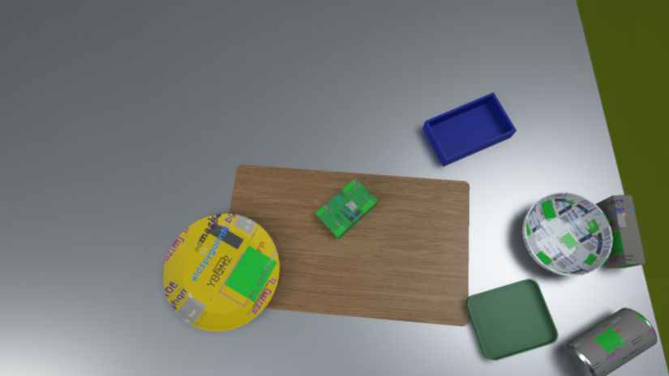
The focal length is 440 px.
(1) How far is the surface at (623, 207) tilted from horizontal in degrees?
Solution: 0
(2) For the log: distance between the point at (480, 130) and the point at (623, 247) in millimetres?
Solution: 309
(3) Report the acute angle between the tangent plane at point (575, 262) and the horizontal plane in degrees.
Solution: 39
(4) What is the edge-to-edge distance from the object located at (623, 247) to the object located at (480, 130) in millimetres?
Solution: 190
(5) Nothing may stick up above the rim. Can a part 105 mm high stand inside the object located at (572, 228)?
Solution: no
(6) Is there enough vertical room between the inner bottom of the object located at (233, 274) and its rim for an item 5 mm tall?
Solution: yes
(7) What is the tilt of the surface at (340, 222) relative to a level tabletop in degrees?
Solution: 0
